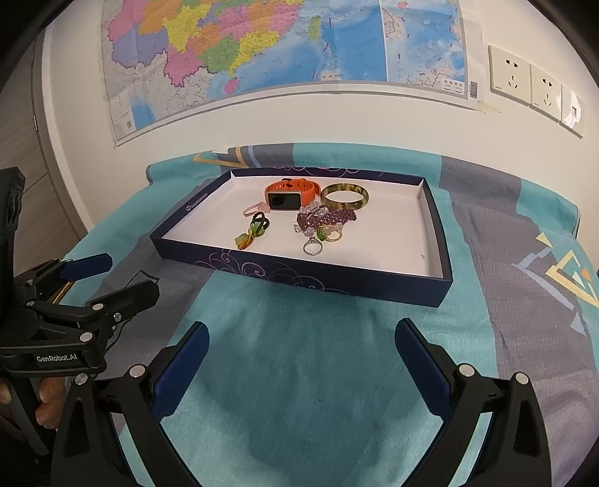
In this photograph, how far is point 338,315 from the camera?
16.5 cm

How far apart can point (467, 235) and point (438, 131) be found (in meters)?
0.20

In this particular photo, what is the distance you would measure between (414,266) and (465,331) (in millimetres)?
77

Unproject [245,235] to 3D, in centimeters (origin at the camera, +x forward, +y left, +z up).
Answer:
(23.4, 5.8, 2.5)

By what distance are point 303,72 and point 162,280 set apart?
37.0 cm

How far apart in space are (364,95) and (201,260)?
0.34 meters

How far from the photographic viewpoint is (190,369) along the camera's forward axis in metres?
0.08

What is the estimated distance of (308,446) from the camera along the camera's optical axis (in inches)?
3.85

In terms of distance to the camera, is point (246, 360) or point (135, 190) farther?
point (135, 190)

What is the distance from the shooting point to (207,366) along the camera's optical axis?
0.14 metres

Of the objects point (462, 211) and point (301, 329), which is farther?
point (462, 211)

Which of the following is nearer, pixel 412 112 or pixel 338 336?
pixel 338 336

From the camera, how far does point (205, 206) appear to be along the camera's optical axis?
0.992 ft

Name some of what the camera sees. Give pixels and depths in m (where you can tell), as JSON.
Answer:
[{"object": "green-brown bangle", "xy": [344, 197]}, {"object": "orange watch", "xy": [286, 195], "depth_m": 0.264}, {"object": "shallow dark blue tray", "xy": [300, 272], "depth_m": 0.174}, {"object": "purple bead bracelet", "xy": [326, 219]}, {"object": "silver ring", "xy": [312, 248]}, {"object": "green bead charm", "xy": [249, 237], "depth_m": 0.231}]

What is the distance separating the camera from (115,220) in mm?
351

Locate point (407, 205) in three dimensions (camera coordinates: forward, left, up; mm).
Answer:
(264, -135, 68)

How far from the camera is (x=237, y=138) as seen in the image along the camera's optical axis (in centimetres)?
40.4

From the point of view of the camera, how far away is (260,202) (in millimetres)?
280
